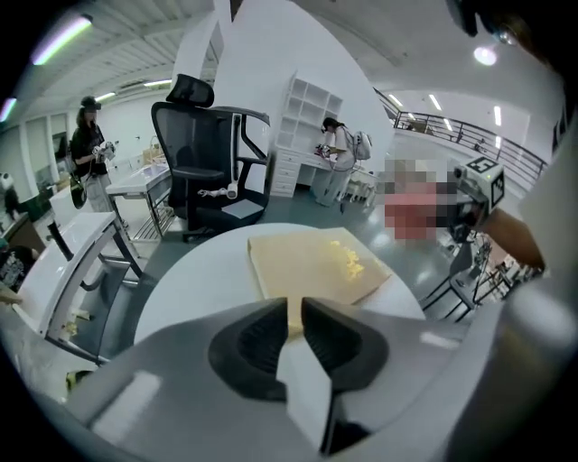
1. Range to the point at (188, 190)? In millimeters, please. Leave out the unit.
509
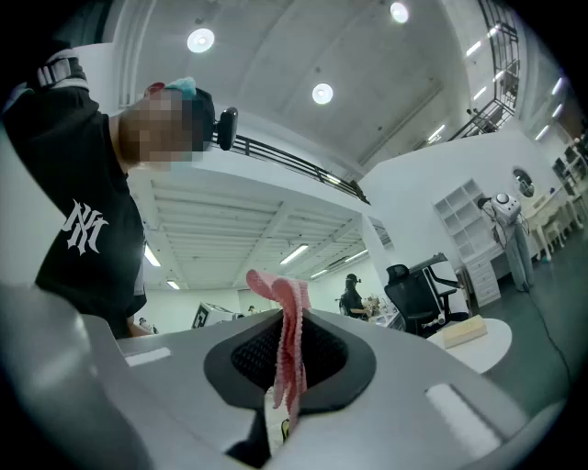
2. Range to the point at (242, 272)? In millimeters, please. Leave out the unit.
4235
